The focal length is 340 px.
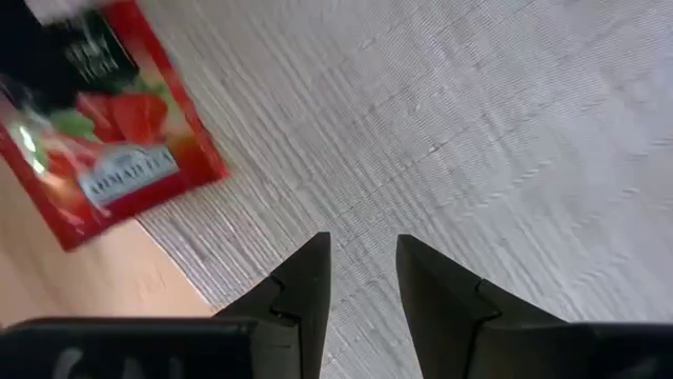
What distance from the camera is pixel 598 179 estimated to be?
0.506 ft

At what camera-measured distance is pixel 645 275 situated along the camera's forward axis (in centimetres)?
15.5

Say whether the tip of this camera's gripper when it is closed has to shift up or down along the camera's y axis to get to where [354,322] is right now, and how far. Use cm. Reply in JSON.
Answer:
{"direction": "down", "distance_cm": 4.4}

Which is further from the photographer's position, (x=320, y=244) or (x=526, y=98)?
(x=526, y=98)

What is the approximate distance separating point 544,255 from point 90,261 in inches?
8.93

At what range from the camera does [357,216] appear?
0.539ft

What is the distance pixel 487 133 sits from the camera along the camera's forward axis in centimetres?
15.8

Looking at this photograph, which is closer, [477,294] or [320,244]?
[477,294]

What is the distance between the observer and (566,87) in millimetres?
154

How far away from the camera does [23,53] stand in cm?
15.8

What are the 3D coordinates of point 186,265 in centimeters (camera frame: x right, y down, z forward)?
(-7.8, 3.7, 17.2)

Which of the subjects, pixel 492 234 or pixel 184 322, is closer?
pixel 184 322

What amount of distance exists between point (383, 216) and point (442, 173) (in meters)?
0.03

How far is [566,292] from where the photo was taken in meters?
0.16

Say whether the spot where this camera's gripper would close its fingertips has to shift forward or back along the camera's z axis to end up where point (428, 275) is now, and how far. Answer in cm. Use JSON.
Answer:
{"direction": "back", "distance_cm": 3.0}

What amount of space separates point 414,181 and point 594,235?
0.282 ft

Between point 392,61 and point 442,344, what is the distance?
0.420 ft

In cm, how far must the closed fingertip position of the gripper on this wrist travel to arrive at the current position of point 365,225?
5.5

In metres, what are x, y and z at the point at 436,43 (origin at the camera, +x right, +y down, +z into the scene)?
(0.045, -0.069, 0.157)

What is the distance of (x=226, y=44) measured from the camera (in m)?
0.17

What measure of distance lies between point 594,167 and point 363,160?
106mm

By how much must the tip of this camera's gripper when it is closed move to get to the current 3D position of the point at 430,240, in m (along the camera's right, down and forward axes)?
(0.033, 0.003, 0.052)

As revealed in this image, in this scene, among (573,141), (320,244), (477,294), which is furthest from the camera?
(573,141)

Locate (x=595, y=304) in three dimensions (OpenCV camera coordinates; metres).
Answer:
(0.119, 0.052, 0.157)

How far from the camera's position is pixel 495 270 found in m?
0.16

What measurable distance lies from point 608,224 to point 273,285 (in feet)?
0.53

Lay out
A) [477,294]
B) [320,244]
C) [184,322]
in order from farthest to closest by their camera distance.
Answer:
[320,244], [477,294], [184,322]
